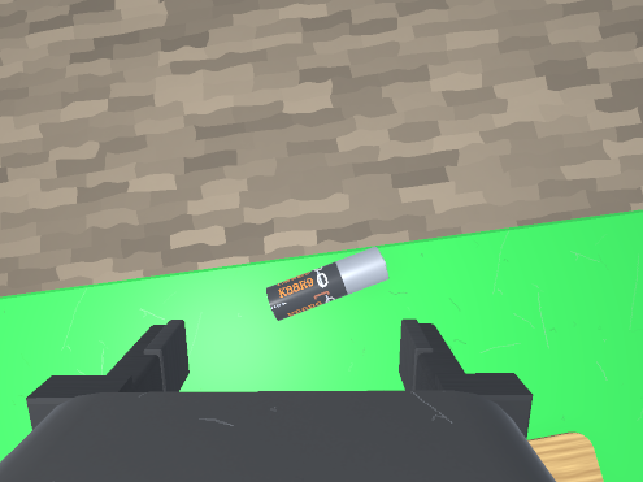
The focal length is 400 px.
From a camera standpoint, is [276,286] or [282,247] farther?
[282,247]

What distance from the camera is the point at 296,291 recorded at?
0.741ft

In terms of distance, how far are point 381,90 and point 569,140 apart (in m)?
0.445

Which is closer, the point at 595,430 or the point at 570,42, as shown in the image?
the point at 595,430

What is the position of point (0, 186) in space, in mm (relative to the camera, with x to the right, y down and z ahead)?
(-776, -132, 965)

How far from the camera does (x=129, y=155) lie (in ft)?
3.147

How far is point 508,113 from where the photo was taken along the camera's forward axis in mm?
921

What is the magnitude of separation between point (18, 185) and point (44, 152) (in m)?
0.098

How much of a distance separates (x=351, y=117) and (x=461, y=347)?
792 millimetres

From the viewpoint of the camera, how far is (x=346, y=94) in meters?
0.953

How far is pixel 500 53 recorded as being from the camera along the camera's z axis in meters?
0.948

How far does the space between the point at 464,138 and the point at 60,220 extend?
3.169ft

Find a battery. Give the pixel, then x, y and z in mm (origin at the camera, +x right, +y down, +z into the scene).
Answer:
[326,283], at (3, 24, 226)

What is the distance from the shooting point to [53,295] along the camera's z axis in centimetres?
25.6

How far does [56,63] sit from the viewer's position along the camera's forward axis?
1016mm

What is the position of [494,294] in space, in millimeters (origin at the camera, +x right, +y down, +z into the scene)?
(105, 32, 239)

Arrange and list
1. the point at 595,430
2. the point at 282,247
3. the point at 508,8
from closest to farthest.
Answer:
the point at 595,430 < the point at 282,247 < the point at 508,8

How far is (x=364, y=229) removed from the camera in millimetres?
893
